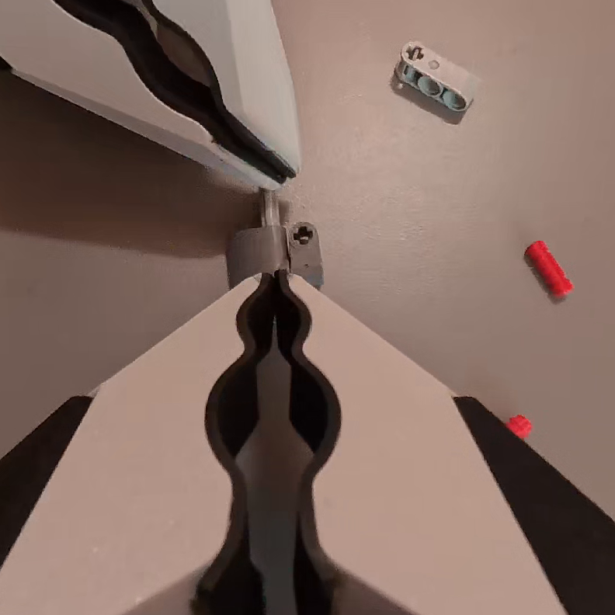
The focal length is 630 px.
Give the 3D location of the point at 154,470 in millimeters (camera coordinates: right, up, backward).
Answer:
(-20, -22, -80)

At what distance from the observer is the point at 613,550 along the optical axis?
2.87 inches

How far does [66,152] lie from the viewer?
170 millimetres

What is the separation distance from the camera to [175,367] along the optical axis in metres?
0.10

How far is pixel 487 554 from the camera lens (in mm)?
71

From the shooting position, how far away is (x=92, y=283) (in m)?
0.16

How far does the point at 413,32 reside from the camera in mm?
188

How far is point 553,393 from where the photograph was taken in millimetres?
163

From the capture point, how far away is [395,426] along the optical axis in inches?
3.53

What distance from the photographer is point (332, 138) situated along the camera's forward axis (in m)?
0.18

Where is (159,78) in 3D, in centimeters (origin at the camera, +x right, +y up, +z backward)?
(-3.2, 4.9, -13.5)
